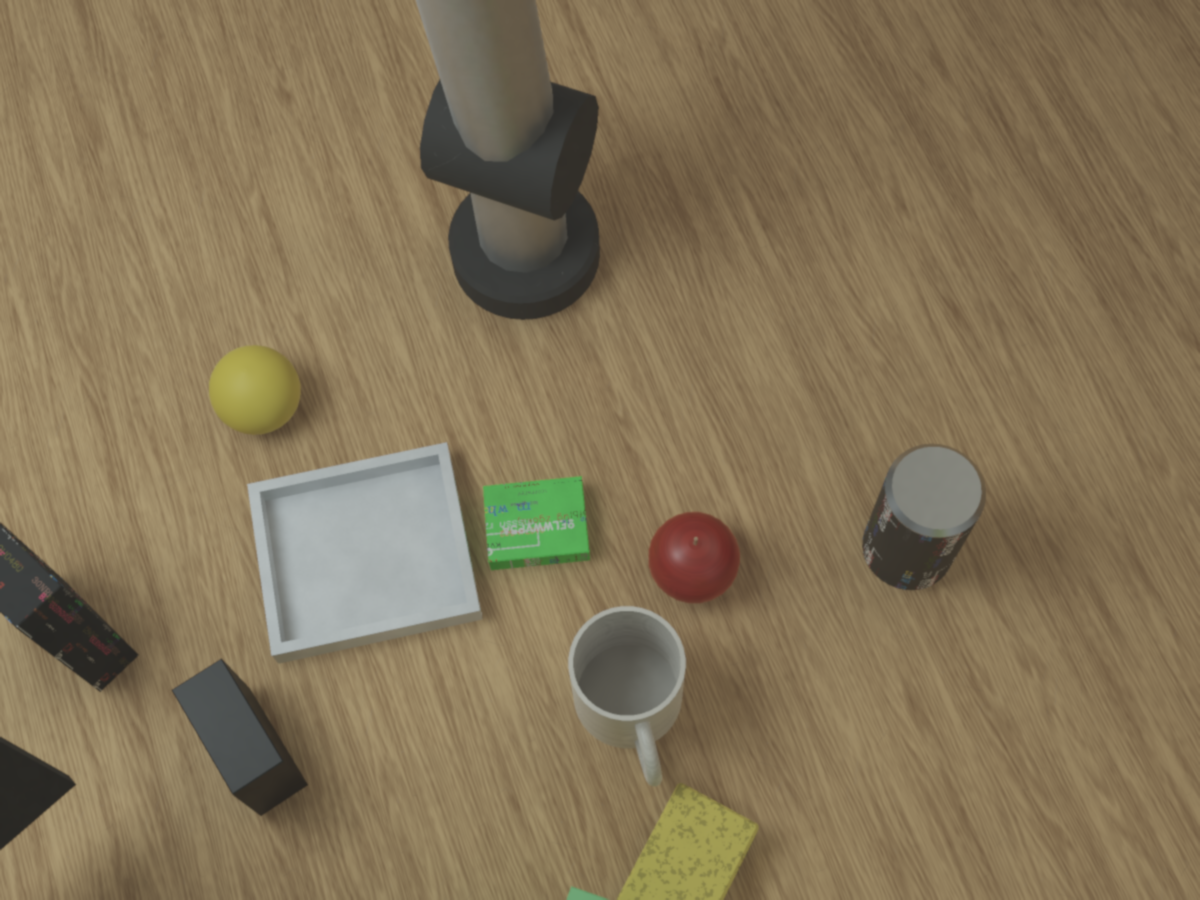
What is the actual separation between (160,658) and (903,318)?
610mm

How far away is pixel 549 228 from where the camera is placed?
45.03 inches

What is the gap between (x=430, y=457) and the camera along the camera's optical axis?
1145 mm

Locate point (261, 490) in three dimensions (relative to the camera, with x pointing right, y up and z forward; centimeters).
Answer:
(-24.7, -3.0, 113.4)

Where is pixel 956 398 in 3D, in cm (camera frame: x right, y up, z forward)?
(26.9, 3.9, 117.4)

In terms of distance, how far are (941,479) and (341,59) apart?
2.073 feet

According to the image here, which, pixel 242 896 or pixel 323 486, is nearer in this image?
pixel 242 896

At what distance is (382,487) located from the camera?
115.4 cm

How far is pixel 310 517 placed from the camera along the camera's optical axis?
1.146m

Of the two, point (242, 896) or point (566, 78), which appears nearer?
point (242, 896)

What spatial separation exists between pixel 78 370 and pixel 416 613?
0.342m

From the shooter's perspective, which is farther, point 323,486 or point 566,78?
point 566,78

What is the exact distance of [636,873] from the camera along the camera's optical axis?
40.00 inches

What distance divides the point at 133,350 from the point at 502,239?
0.307 meters

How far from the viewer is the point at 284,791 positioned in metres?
1.051

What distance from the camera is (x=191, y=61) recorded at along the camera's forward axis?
1.310m

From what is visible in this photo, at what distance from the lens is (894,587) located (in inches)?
43.84
